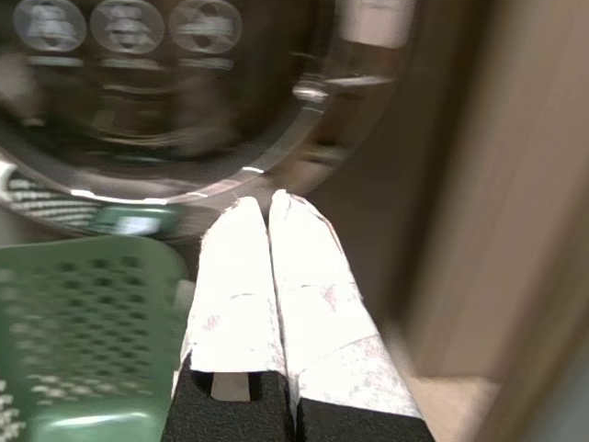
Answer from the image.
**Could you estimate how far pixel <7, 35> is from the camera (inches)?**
~21 in

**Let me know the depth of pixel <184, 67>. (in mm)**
~588 mm

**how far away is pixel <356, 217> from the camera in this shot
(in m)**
~0.74 m

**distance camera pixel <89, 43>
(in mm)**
~558 mm

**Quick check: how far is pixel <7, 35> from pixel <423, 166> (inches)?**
~19 in

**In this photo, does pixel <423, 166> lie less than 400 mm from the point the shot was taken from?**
no

